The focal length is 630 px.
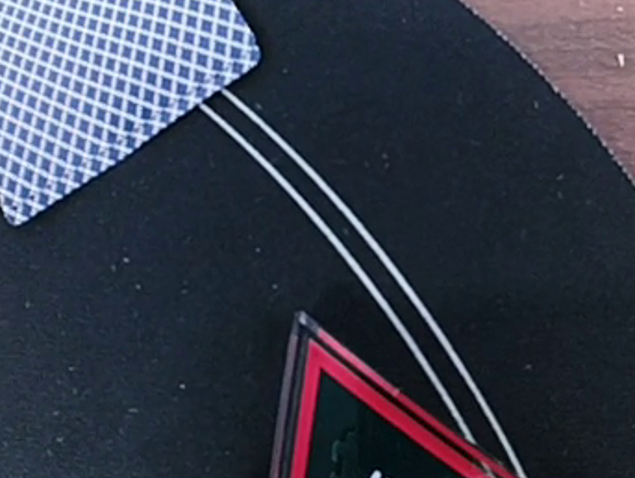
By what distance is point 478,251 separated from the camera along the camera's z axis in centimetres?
10.9

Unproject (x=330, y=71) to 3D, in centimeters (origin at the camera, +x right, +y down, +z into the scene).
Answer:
(0.2, -3.3, 12.0)

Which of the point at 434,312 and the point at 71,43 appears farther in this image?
the point at 71,43

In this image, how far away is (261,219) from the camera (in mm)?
115

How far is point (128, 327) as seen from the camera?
0.11 meters

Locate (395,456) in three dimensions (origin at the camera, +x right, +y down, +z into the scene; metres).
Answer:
(0.012, 0.035, 0.096)

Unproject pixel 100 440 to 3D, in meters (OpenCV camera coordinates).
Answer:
(-0.041, 0.037, 0.110)

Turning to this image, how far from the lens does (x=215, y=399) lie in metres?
0.11

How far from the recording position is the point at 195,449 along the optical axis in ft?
0.35

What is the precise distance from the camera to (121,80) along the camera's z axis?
0.12 m

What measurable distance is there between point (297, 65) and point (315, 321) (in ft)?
0.16

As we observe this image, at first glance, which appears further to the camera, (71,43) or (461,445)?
(71,43)

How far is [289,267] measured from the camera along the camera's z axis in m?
0.11

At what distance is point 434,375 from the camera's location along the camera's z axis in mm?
105

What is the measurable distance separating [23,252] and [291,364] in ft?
0.20

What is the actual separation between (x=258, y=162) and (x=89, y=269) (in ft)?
0.13

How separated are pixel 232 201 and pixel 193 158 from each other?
0.01m

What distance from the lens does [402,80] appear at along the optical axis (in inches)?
4.63

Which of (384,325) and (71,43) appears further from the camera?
(71,43)

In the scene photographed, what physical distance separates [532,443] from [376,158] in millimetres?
58

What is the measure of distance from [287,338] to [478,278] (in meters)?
0.04
